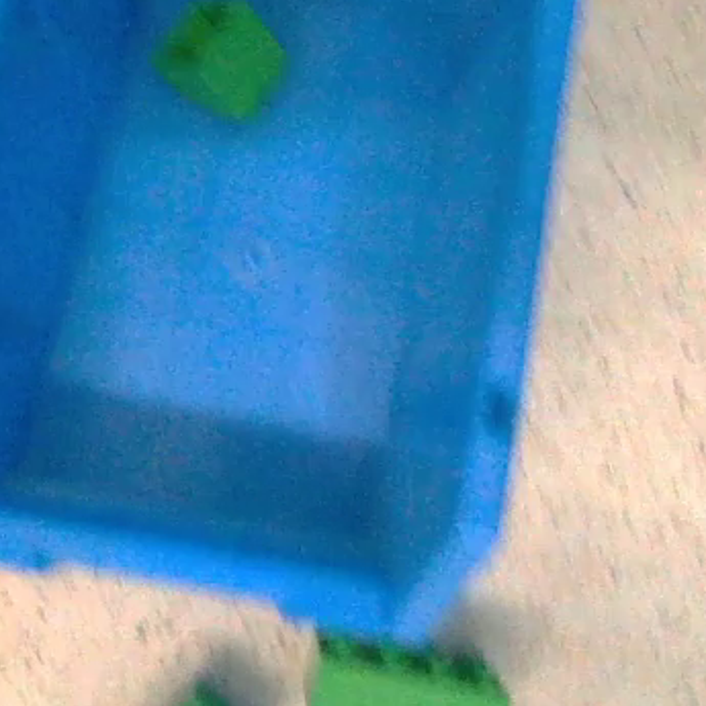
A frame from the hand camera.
Q: Is it accurate to tell a viewer of this photo that the small green lego at pixel (x=217, y=58) sits on the right side of the green brick at pixel (x=428, y=694)?
A: No
Q: Suppose the robot wants the small green lego at pixel (x=217, y=58) to leave its view as fast as possible. Should it rotate the camera right or left?
A: Right
